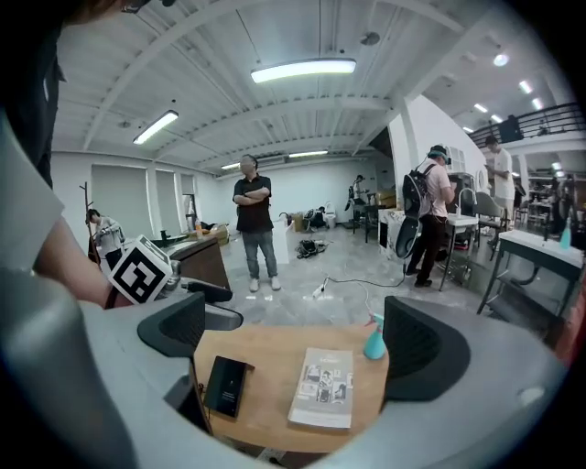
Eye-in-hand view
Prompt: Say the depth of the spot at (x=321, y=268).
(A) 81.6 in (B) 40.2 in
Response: A

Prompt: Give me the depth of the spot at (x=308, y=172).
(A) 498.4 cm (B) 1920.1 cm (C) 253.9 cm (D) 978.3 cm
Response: A

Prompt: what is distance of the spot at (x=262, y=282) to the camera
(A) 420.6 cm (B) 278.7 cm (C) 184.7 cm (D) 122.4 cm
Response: C

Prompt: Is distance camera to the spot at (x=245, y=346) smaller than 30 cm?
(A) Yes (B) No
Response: B

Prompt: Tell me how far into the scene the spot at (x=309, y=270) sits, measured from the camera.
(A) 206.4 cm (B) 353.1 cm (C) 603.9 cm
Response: A

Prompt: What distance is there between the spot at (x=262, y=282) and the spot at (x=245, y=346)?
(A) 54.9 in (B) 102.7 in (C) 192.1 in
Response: A

